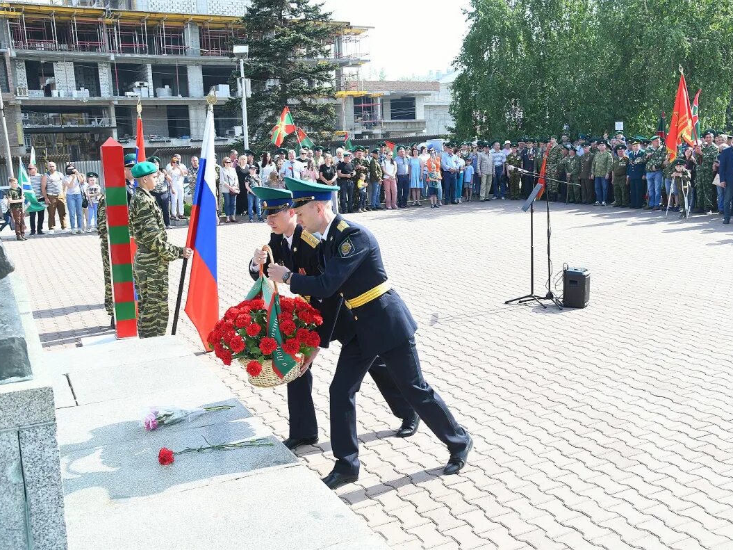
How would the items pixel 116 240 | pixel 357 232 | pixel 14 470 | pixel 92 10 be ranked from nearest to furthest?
pixel 14 470, pixel 357 232, pixel 116 240, pixel 92 10

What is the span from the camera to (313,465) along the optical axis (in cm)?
502

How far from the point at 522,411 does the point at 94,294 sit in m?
8.03

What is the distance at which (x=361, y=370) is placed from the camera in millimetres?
4758

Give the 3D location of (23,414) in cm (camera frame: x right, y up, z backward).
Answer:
(-123, -50, -268)

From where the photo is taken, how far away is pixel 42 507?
2784 millimetres

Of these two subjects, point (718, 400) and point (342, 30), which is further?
point (342, 30)

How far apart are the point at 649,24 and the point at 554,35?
5.32m

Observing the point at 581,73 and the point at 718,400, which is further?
the point at 581,73

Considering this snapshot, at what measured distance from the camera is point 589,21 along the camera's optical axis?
27083 millimetres

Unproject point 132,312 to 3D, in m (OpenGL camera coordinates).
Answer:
(-2.52, -0.40, -8.01)

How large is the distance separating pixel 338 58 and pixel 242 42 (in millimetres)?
17818

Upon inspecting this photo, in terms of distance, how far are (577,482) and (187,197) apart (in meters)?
20.6

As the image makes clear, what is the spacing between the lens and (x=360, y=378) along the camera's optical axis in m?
4.77

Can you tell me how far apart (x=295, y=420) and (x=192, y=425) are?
0.72m

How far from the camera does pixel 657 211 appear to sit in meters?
19.6

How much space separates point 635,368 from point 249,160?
1625 cm

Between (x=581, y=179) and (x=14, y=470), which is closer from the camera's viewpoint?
(x=14, y=470)

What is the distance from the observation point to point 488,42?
1123 inches

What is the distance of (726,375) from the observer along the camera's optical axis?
21.4ft

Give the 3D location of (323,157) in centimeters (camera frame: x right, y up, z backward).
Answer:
(-127, 346, -2187)

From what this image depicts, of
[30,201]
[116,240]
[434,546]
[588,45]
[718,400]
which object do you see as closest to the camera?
[434,546]

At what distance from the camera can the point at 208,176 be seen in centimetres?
776
